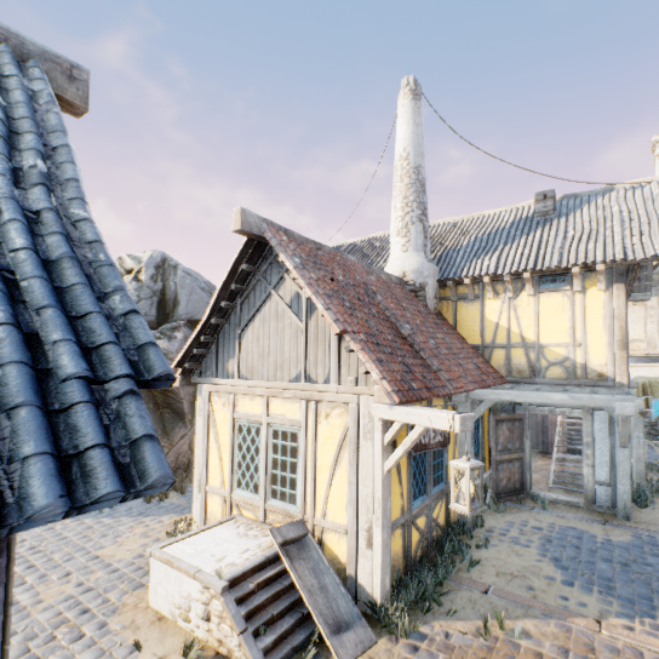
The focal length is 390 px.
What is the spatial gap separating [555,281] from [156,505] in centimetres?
1133

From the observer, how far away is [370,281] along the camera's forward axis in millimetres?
8294

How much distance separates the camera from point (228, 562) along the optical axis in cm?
523

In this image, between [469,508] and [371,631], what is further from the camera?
[371,631]

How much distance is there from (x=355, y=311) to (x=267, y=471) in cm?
311

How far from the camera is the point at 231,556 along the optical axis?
5395 mm

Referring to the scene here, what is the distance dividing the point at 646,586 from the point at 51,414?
8.29 metres

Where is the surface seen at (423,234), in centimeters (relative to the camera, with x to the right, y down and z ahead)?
(277, -277, 1127)

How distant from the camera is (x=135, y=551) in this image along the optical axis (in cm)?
708

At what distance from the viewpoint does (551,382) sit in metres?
9.61

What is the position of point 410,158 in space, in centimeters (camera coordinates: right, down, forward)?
(241, -507, 1151)

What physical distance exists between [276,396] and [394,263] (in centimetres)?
628

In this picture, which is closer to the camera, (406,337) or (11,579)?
(11,579)

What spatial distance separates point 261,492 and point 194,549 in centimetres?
134

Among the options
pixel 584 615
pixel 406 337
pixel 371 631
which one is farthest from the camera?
pixel 406 337

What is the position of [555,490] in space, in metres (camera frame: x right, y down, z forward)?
(6.30, 4.46, 10.38)

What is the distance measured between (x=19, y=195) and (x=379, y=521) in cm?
509

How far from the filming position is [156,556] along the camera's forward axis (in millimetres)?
5439

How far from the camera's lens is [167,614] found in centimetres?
526

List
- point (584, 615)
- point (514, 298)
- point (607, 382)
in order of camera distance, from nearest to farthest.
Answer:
point (584, 615) → point (607, 382) → point (514, 298)

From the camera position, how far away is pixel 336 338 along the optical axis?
592 centimetres

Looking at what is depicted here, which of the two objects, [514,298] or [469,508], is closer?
[469,508]

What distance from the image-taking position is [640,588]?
575cm
